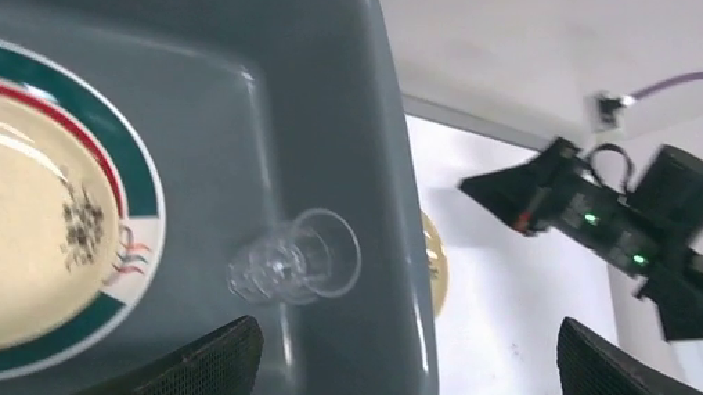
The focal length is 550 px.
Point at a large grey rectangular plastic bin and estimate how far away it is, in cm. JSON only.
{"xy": [259, 22], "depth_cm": 43.8}
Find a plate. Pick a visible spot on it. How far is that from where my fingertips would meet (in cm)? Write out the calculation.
Where the fingertips would meet: at (405, 325), depth ≈ 14.9 cm
Plate: at (75, 216), depth ≈ 34.0 cm
Ahead = object depth − fingertip depth = 34.0 − 14.9 = 19.1 cm
Right of the fingertips ≈ -21.6 cm
Down from the fingertips ≈ -4.7 cm
Distance = √(ahead² + right² + down²) = √(19.1² + (-21.6)² + (-4.7)²) = 29.2 cm
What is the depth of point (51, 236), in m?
0.331
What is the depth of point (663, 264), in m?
0.481
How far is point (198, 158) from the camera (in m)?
0.444
